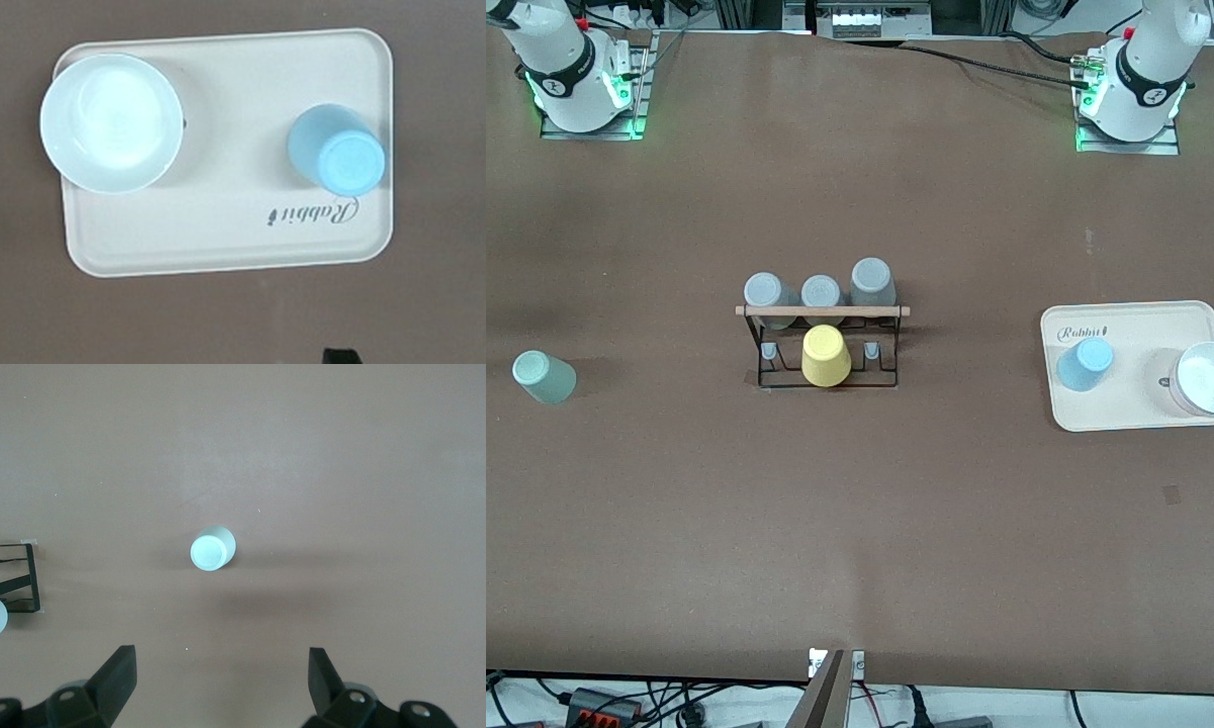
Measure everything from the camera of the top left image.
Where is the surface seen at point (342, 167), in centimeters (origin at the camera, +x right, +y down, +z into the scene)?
(7.8, -1.3, 53.2)

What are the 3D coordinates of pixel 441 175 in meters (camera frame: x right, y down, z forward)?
(0.185, -0.008, 0.643)

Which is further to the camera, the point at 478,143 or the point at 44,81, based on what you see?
the point at 478,143

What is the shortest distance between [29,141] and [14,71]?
6.5cm

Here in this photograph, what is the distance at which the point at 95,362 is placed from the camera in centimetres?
64.8

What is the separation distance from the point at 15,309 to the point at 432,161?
41.9cm

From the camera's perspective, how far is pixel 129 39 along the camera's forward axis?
573 mm

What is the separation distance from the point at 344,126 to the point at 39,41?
27.5 cm

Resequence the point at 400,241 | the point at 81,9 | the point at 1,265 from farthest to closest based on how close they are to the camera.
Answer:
the point at 400,241 → the point at 1,265 → the point at 81,9

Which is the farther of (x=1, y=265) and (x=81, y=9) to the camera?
(x=1, y=265)

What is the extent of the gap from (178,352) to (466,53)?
393mm

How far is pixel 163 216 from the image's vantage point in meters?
0.62

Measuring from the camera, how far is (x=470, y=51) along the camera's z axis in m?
0.61

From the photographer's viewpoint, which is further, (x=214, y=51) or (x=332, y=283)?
(x=332, y=283)

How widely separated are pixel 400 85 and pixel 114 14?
269mm

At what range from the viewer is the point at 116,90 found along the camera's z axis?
56.4cm

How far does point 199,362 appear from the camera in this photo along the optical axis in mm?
660

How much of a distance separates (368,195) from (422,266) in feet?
0.30

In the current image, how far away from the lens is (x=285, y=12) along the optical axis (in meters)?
0.58

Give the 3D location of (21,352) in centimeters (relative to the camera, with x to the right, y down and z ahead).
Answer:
(-21.6, 16.6, 63.6)

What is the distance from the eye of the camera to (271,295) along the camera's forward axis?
0.65m

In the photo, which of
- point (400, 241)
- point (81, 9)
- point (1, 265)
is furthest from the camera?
point (400, 241)

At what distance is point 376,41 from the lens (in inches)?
23.61
